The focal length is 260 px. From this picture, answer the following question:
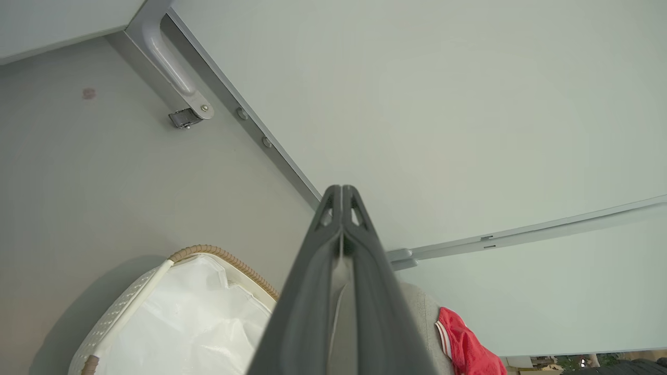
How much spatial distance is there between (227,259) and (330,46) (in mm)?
450

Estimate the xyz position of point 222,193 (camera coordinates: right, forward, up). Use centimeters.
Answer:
(-26.5, 59.8, -3.2)

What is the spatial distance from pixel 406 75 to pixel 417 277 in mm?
791

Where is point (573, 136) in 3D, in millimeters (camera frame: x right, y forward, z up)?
(531, 544, 97)

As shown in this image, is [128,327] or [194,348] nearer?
[128,327]

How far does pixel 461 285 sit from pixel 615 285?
49.7 centimetres

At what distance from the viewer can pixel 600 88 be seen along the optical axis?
47.2 centimetres

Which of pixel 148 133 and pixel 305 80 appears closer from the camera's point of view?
pixel 148 133

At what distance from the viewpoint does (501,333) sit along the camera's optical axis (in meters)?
1.162

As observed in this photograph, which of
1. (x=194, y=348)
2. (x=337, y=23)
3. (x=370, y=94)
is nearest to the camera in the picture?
(x=194, y=348)

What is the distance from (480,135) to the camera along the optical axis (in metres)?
0.585

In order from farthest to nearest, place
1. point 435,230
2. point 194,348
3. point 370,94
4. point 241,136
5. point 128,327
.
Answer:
point 435,230, point 241,136, point 370,94, point 194,348, point 128,327

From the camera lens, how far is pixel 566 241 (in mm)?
739

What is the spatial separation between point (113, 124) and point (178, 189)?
6.29 inches

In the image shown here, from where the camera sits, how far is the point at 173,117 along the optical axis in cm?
49.7

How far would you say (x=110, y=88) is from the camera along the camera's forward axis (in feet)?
1.492

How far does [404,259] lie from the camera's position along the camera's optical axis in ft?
3.086

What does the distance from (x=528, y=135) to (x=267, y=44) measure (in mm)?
614

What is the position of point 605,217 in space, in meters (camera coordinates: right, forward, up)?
(0.740, 0.657, -0.102)

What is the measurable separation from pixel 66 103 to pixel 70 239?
0.224 m

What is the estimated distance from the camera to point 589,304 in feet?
2.965

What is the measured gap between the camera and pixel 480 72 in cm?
50.0
